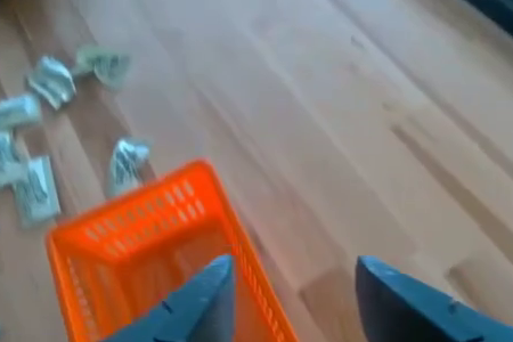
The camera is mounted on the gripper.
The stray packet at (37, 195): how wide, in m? 0.036 meters.
